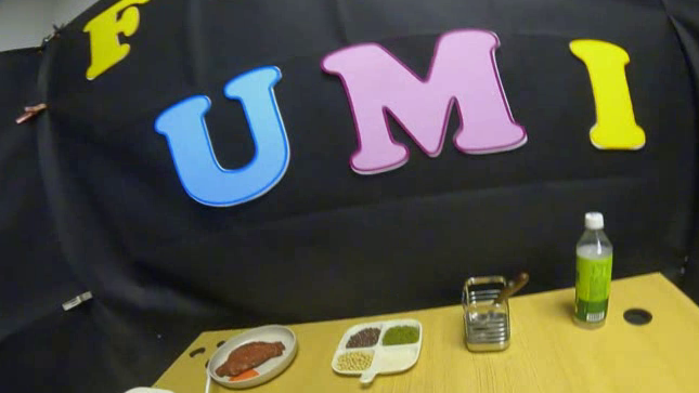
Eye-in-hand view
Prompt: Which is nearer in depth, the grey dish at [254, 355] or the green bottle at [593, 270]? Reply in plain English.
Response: Of the grey dish at [254, 355] and the green bottle at [593, 270], the one in front from the camera's view is the green bottle.

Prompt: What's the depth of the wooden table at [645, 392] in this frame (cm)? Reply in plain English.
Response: The depth of the wooden table at [645, 392] is 27.3 cm.

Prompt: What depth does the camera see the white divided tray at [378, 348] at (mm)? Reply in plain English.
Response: Along the camera's viewing axis, the white divided tray at [378, 348] is 561 mm out.

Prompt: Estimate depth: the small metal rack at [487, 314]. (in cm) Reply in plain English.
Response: Looking through the camera, the small metal rack at [487, 314] is about 52.6 cm away.

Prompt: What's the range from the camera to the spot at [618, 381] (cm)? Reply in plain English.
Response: Relative to the camera, the spot at [618, 381] sits at a depth of 31.6 cm.

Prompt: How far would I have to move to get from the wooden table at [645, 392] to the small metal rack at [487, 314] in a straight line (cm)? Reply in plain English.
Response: Measured point to point, the wooden table at [645, 392] and the small metal rack at [487, 314] are 30.5 cm apart.

